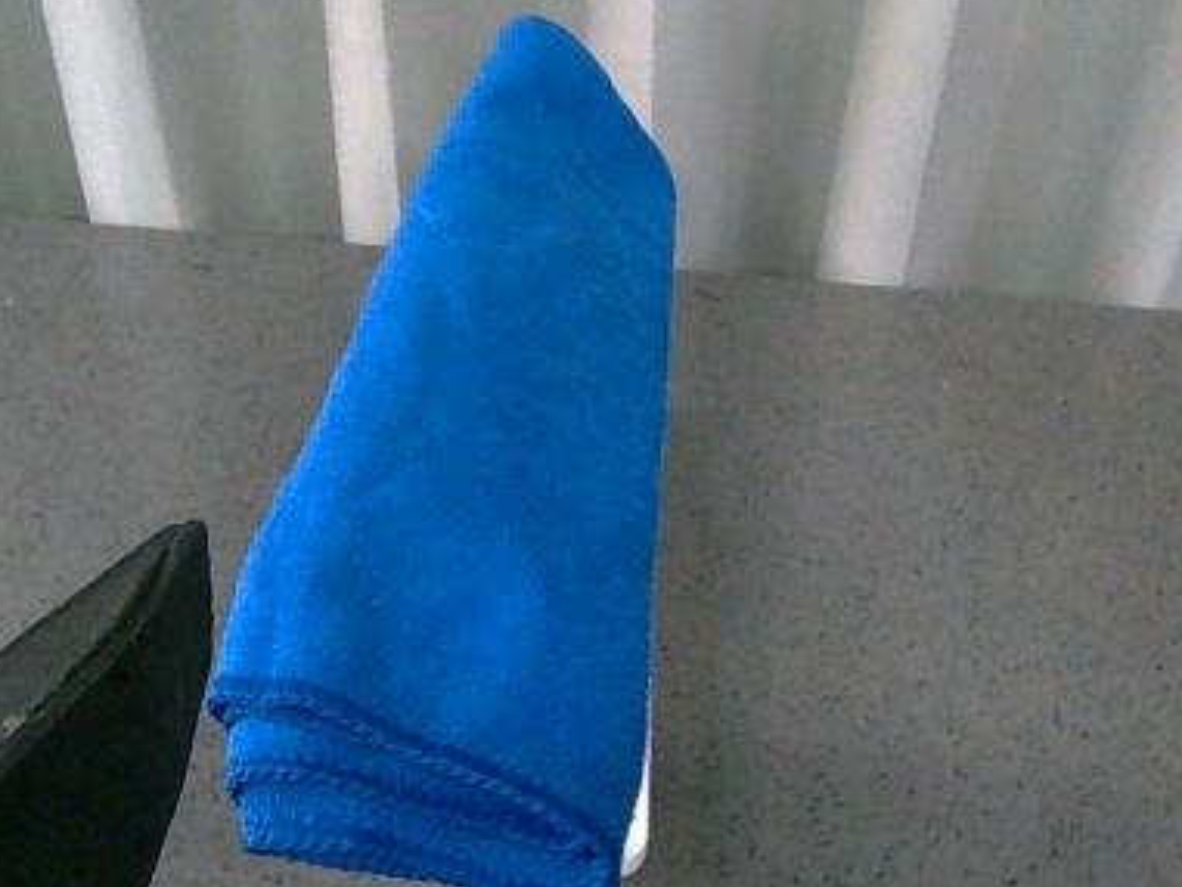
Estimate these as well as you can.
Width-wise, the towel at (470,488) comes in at 0.102 m.
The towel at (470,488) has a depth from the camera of 0.312 m.
